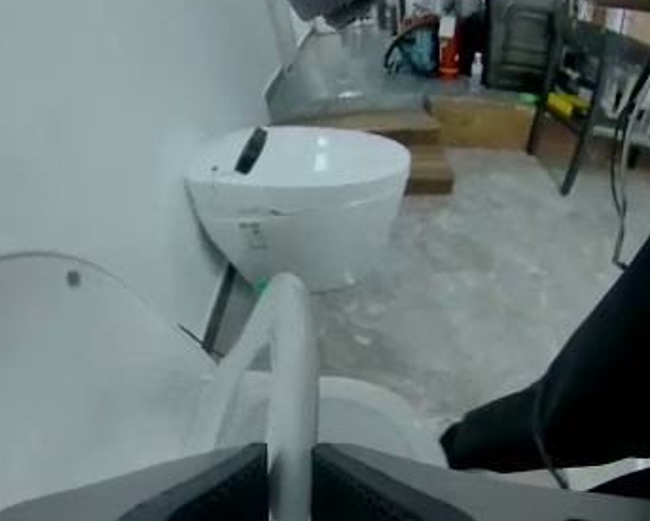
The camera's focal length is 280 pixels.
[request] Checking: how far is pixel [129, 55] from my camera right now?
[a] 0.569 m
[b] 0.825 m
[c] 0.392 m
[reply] a
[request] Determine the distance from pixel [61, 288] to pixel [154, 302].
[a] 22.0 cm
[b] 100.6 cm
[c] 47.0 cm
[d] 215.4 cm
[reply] c
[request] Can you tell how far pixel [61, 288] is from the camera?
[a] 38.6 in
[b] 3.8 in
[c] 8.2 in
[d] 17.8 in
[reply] c
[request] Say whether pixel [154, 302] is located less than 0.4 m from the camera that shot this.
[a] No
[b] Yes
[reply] a
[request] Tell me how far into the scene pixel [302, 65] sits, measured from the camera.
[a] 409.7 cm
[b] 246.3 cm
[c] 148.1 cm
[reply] b
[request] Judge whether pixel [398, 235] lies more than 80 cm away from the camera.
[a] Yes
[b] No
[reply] a
